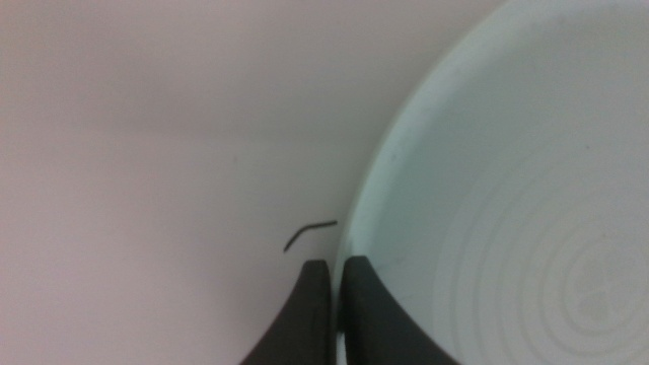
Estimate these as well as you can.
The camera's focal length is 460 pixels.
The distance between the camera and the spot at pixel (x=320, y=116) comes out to 5.0 inches.
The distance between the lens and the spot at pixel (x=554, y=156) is 5.1 inches.
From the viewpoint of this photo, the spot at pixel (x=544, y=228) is 5.2 inches away.
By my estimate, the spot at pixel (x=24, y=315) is 4.8 inches from the camera.
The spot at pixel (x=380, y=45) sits 5.1 inches from the camera.
